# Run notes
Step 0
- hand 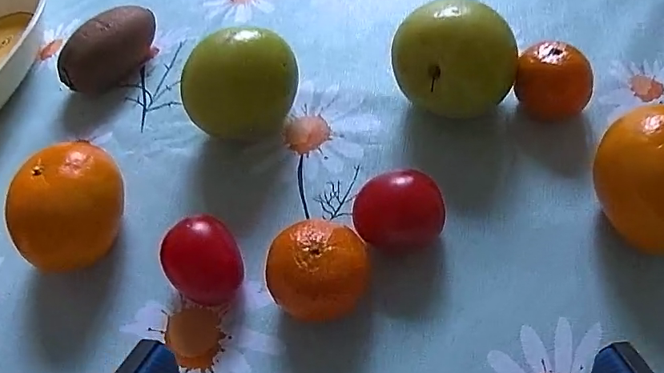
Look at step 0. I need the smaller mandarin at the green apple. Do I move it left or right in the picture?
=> left
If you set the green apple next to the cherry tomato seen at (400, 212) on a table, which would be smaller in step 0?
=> cherry tomato
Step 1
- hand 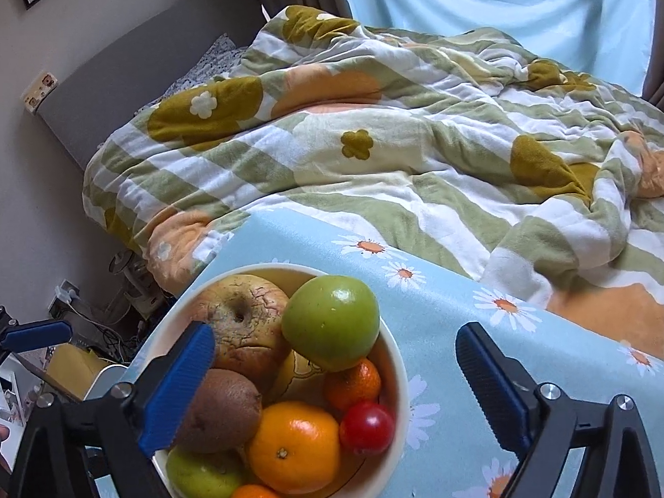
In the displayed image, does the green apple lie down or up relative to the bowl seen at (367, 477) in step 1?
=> up
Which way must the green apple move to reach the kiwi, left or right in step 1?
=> left
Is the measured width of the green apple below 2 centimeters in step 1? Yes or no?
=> No.
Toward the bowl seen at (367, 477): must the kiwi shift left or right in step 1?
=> right
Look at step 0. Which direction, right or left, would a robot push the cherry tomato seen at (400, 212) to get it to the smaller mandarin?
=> right
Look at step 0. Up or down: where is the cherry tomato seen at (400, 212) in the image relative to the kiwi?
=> down
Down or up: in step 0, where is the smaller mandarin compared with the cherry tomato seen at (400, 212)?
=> up
